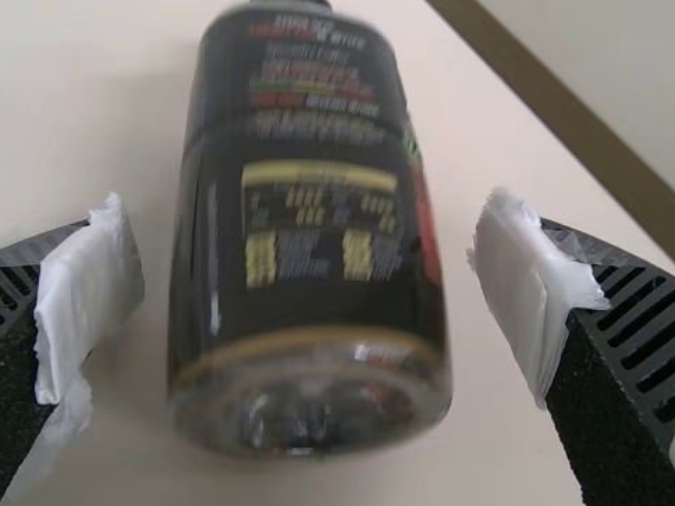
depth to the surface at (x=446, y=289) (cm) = 19.8
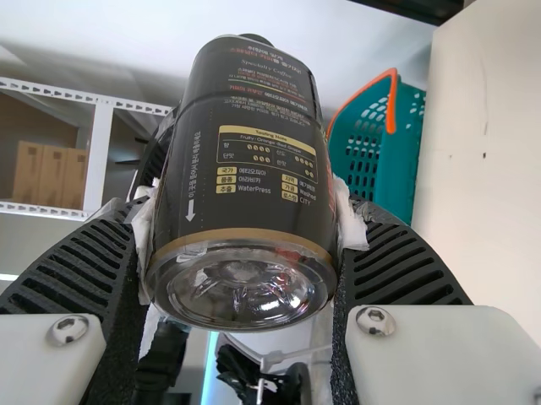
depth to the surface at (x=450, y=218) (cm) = 45.1
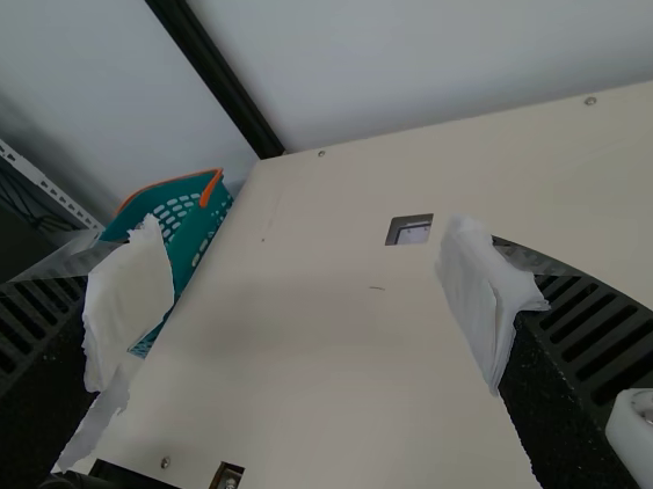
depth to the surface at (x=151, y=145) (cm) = 111.4
